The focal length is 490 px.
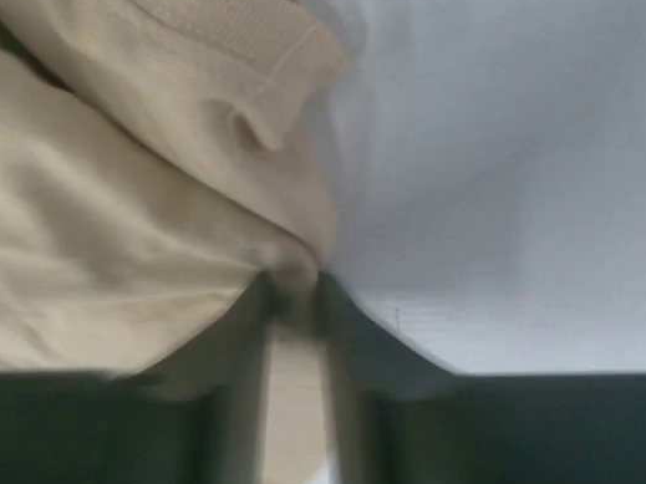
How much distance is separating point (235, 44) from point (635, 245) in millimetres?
106

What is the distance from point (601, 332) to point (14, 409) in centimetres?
14.8

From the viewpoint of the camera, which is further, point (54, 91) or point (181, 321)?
point (181, 321)

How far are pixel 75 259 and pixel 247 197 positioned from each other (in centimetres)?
5.9

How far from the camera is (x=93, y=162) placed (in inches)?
4.46

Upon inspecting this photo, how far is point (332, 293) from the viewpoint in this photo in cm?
12.6

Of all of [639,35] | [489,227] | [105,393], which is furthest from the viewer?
[489,227]

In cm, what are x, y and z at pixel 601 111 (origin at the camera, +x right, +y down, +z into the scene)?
(5.9, -2.8, 10.5)

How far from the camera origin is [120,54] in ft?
0.32

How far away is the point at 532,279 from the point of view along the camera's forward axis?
0.436 ft

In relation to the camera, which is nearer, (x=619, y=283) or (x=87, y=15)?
(x=87, y=15)

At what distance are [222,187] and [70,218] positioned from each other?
0.05 meters

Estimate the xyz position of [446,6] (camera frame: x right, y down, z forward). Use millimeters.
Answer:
(25, -47, 97)

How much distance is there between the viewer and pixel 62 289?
14.4cm

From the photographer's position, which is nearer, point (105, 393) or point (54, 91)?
point (105, 393)

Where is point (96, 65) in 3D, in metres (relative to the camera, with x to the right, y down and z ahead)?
(-0.050, -0.039, 0.102)

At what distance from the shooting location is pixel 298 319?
138 mm

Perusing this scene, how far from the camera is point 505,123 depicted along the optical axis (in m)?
0.11

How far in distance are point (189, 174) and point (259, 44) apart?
37mm

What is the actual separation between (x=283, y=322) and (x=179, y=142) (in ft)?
0.19

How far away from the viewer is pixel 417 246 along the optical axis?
0.13 meters

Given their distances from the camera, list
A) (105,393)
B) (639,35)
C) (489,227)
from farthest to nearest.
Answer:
(489,227) → (639,35) → (105,393)

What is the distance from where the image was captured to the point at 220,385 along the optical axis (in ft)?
0.23
